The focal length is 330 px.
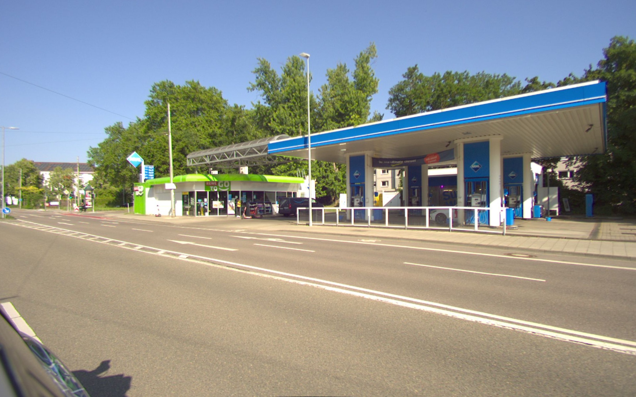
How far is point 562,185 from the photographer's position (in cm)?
3209

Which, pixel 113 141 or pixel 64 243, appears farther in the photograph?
pixel 113 141

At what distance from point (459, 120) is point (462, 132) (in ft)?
10.8

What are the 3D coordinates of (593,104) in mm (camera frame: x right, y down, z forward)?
(10018, -3243, 11812)

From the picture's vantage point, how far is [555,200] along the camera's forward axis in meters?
27.3

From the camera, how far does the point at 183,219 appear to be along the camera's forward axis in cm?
3002

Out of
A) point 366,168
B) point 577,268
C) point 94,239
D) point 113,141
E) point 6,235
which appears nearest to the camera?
point 577,268

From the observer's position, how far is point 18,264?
315 inches

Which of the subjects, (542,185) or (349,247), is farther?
(542,185)

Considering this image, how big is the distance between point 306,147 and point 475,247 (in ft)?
40.7

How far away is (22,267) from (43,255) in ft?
7.02

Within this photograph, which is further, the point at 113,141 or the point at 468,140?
the point at 113,141

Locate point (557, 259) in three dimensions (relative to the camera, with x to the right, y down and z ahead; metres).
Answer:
(6.38, 1.58, 8.63)

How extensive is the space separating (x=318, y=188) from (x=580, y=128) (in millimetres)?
31388

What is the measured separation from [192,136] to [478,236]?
5256 cm

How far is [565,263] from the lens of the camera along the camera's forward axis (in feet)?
26.1

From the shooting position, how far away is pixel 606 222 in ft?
66.8

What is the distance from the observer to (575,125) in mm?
15368

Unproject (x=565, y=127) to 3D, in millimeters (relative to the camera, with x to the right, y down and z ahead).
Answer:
(11978, -3243, 15688)

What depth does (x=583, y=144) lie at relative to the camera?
20885 millimetres

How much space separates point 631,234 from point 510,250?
24.1 ft

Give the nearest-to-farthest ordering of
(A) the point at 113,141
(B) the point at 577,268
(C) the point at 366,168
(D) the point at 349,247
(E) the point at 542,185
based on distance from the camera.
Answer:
1. (B) the point at 577,268
2. (D) the point at 349,247
3. (C) the point at 366,168
4. (E) the point at 542,185
5. (A) the point at 113,141

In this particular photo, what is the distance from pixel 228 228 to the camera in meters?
21.9
